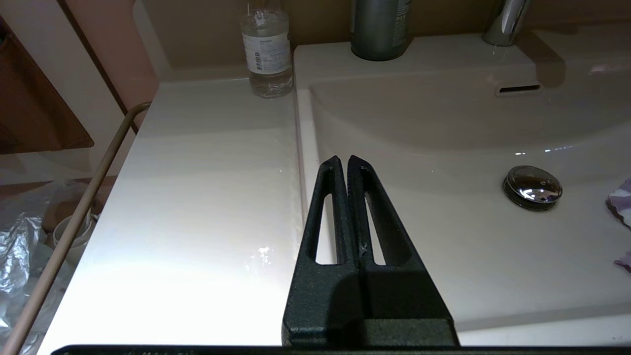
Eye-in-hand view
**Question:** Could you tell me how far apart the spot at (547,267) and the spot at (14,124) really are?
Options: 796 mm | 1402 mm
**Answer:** 796 mm

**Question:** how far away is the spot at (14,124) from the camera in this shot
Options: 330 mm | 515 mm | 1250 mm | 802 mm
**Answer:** 515 mm

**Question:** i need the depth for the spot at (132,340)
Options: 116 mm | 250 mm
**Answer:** 250 mm

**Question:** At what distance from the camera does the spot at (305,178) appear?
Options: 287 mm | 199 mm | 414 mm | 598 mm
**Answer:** 287 mm

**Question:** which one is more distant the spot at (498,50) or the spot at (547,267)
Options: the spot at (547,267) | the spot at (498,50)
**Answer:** the spot at (498,50)

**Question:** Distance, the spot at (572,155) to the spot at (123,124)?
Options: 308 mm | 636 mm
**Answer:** 636 mm

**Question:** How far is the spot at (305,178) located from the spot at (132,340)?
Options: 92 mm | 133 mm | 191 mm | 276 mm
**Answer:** 191 mm

